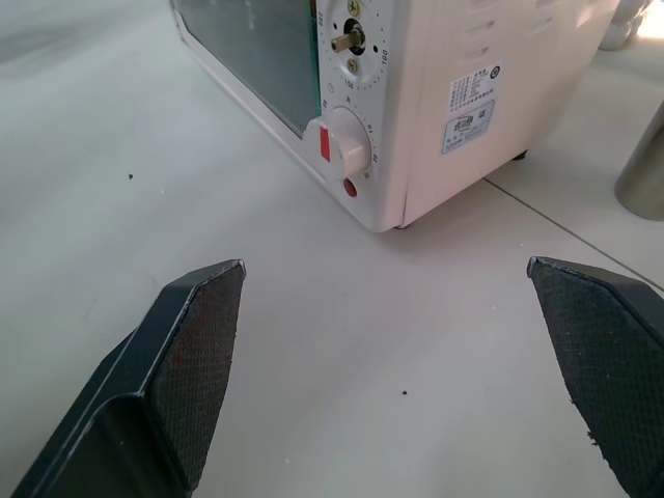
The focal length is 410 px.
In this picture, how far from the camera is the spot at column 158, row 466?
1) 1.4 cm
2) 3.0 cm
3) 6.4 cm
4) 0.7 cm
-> 3
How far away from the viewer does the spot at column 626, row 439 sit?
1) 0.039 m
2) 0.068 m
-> 2
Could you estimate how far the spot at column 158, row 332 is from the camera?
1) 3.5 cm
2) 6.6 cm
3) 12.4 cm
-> 2
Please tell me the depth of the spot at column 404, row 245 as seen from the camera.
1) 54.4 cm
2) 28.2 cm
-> 2
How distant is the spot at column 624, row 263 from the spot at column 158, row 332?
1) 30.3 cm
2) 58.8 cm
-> 1
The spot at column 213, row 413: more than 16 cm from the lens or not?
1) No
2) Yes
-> 1
